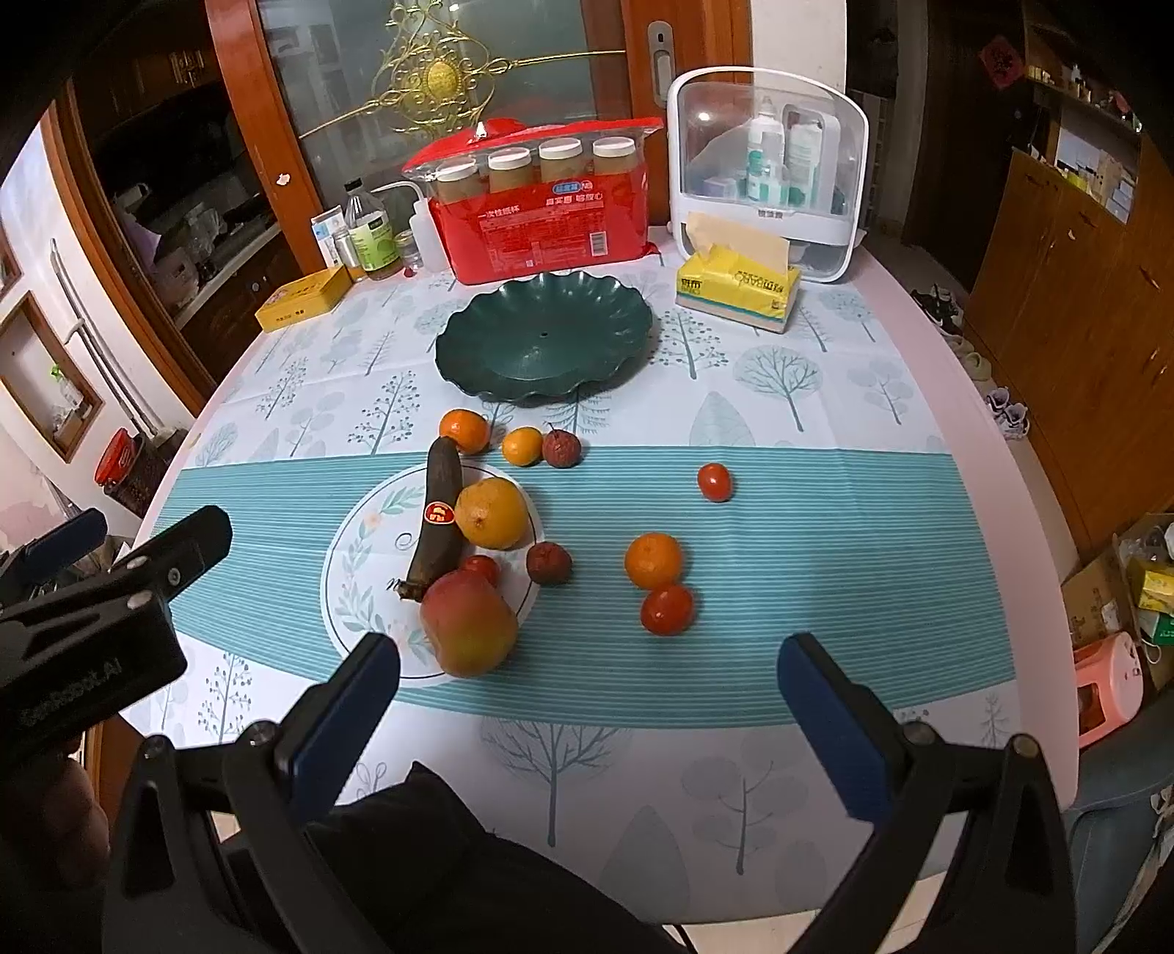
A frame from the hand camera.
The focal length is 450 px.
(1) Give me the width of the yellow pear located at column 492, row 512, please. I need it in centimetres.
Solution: 5.2 cm.
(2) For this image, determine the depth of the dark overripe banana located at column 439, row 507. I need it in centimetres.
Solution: 33.3 cm.
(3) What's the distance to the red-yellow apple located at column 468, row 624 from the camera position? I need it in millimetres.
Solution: 255 mm.
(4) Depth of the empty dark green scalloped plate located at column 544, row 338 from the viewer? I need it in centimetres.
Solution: 48.1 cm.
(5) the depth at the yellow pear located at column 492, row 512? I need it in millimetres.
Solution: 312 mm.
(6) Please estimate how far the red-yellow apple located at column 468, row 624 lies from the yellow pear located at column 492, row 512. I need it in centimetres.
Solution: 8.7 cm.
